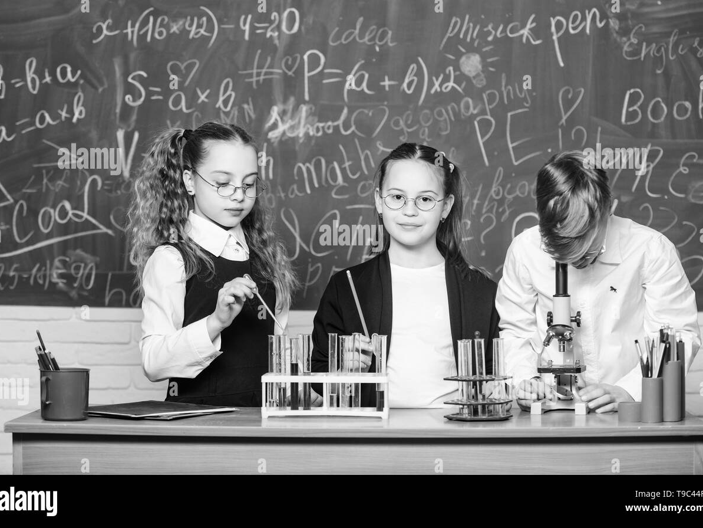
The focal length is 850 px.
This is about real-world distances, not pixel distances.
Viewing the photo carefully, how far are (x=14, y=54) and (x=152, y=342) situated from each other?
1854 mm

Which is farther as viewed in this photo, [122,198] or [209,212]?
[122,198]

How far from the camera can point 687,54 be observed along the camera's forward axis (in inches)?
139

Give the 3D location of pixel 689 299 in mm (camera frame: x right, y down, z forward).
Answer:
(917, 96, 2321)

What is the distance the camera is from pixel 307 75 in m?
3.52

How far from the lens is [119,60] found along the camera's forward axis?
11.6ft

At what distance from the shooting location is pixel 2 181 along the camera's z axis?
11.7 feet

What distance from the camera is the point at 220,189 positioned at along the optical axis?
2560 mm

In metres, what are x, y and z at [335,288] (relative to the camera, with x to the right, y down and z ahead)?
(-0.05, 0.07, 2.55)

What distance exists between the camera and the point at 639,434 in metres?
1.86

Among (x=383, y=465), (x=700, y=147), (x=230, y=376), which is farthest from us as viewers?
(x=700, y=147)

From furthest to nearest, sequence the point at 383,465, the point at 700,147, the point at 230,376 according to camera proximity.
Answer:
the point at 700,147
the point at 230,376
the point at 383,465

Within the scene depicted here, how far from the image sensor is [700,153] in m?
3.50

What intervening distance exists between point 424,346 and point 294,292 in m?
1.14

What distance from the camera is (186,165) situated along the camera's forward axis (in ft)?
8.68

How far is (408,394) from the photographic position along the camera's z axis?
2393 mm

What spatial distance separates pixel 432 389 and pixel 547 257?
0.50 metres

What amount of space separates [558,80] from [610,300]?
54.7 inches

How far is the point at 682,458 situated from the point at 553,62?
6.75ft

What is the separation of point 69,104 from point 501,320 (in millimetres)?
2114

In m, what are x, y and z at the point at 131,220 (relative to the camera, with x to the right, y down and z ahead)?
(-0.74, -0.15, 2.89)

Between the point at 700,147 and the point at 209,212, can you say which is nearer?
the point at 209,212

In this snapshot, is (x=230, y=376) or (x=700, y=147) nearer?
(x=230, y=376)
